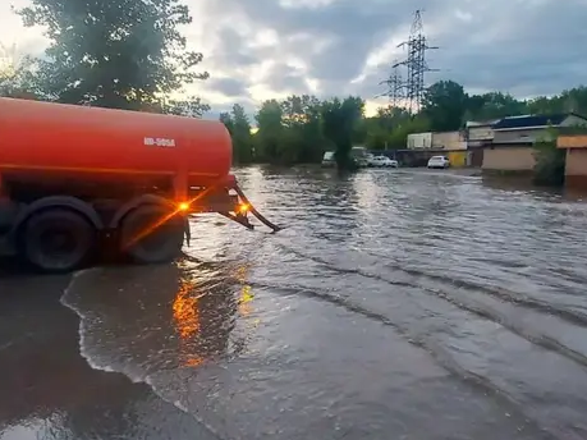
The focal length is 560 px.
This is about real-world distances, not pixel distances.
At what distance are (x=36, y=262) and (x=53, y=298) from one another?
1376mm

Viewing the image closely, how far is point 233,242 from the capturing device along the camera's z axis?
11931mm

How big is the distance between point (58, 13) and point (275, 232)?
419 inches

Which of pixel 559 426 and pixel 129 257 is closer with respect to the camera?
pixel 559 426

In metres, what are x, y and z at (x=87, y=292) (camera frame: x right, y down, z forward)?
(-2.73, 0.96, 7.29)

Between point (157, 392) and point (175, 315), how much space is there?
6.96ft

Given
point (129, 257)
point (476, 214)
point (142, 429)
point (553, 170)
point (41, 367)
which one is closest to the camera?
point (142, 429)

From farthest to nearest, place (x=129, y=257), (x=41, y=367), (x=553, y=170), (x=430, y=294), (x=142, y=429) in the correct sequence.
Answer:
(x=553, y=170) → (x=129, y=257) → (x=430, y=294) → (x=41, y=367) → (x=142, y=429)

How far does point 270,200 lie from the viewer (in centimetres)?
2263

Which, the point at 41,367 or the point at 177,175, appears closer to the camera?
the point at 41,367

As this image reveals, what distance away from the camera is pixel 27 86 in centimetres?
1751

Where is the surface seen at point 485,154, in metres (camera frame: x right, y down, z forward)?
(16.15, -5.56, 47.37)

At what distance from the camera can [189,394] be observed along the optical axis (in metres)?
4.34

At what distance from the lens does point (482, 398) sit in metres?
4.50

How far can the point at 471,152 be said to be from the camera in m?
64.1

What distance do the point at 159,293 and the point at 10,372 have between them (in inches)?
113

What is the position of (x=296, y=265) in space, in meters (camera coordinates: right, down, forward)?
(0.04, 0.77, 9.48)

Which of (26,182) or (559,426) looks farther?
(26,182)

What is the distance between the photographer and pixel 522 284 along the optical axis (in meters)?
8.38

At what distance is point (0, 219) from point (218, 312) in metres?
3.59

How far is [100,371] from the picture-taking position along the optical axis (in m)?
4.69

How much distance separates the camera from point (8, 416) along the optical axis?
3866 mm

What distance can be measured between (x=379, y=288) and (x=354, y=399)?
12.5ft
